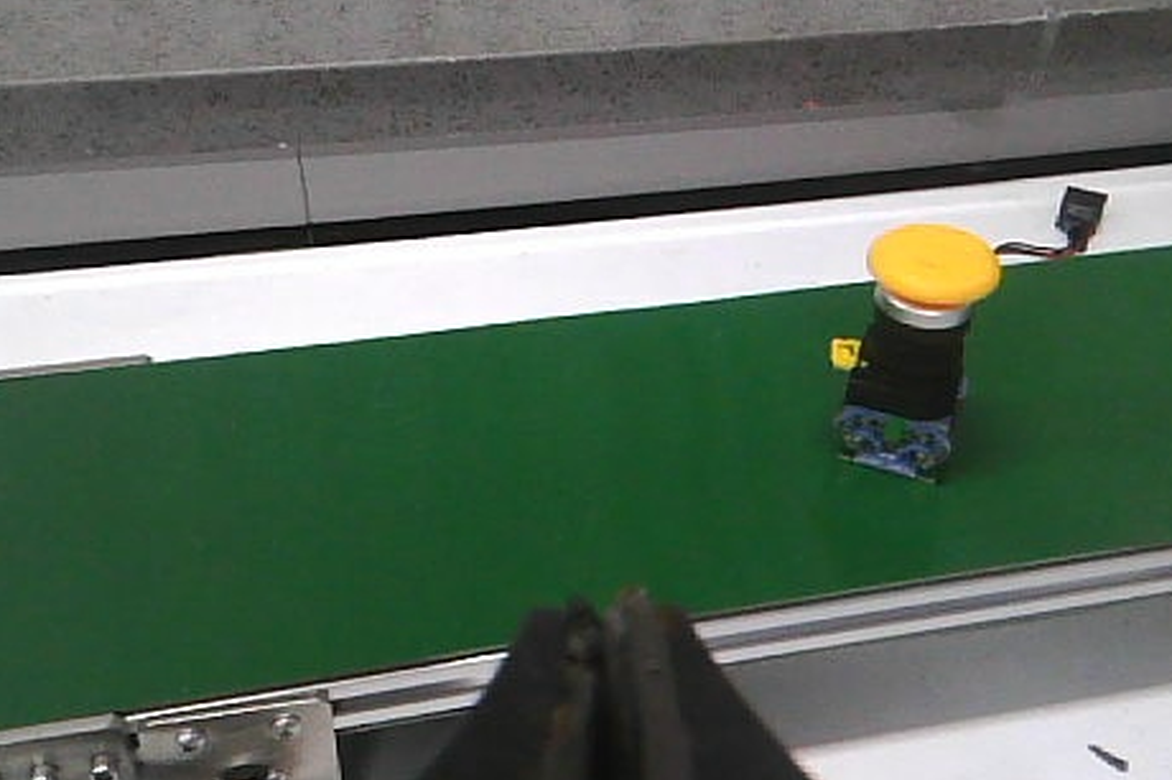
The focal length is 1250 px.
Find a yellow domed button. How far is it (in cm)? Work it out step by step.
Position in the image: (931, 266)
Opposite edges: (870, 266), (1000, 266)
Size in pixels = 1000 − 870 = 130 px
True size ≈ 3.7 cm
Depth = focal length × true size ÷ size in pixels = 1250 × 3.7 ÷ 130 = 35.6 cm
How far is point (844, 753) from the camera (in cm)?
40.5
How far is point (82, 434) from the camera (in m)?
0.41
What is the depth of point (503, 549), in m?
0.37
